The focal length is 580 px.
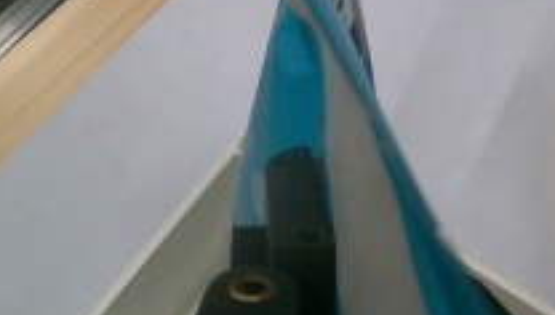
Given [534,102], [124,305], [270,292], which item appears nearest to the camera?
[270,292]

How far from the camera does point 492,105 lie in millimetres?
392

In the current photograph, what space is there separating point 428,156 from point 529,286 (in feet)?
0.318

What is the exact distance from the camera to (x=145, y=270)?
0.256 m

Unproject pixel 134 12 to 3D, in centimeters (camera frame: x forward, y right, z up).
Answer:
(43.5, -10.9, 11.1)

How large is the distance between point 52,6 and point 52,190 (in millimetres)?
995

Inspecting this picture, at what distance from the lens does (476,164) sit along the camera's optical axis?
1.220 feet

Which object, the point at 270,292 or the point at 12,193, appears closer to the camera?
the point at 270,292

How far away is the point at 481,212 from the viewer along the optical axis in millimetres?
357

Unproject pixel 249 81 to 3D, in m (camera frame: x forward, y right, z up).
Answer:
(0.394, -0.019, 0.052)

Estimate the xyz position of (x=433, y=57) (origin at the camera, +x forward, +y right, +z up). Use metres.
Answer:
(0.408, 0.109, 0.070)

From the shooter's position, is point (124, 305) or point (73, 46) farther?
point (73, 46)

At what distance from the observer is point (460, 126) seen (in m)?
0.384

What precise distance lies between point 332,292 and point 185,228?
196 mm

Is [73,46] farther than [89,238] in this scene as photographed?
Yes

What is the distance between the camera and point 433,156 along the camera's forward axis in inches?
14.69

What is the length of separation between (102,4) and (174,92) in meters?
0.112

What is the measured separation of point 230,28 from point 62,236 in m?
0.185

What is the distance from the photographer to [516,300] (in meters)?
0.252

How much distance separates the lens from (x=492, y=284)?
0.834 feet

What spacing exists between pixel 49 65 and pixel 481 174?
1.009 ft

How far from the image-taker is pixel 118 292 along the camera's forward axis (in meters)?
0.245

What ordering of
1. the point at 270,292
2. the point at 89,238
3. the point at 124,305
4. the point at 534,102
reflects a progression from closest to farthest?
the point at 270,292
the point at 124,305
the point at 89,238
the point at 534,102
